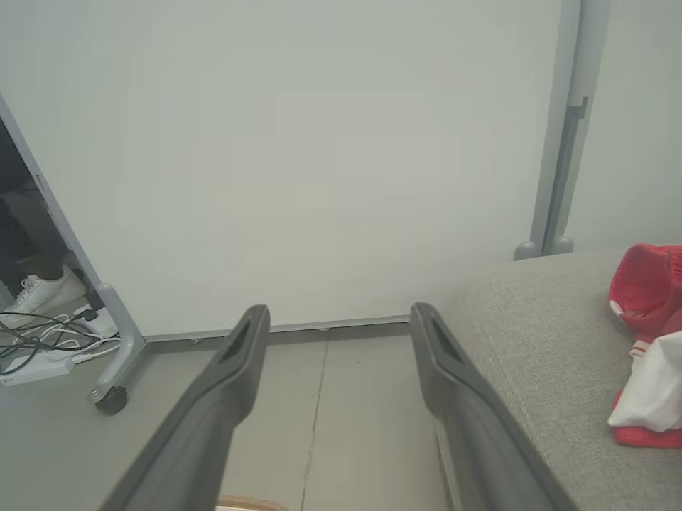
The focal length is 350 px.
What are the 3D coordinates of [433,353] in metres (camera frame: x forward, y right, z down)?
(0.086, 0.023, 0.025)

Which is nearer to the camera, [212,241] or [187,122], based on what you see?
[187,122]

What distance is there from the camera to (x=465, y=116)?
2.065 feet

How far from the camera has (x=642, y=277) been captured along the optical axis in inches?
12.25

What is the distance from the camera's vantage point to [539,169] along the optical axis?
67.0cm

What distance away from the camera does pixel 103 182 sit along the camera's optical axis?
693 mm

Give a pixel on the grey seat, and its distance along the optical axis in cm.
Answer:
(541, 341), 32.4 cm

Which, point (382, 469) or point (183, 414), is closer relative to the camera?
point (183, 414)

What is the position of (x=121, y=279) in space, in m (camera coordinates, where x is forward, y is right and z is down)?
(0.802, -0.516, 0.056)

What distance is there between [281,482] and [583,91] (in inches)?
33.57

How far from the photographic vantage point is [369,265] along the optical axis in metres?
0.77

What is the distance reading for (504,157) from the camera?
2.169 feet

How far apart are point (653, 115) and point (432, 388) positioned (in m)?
0.80

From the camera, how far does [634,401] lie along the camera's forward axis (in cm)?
21.8

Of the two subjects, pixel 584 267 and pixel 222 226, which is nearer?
pixel 584 267

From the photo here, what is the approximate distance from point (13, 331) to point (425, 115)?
1458mm

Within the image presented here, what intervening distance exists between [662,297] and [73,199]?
3.083 feet

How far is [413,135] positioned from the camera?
646 millimetres
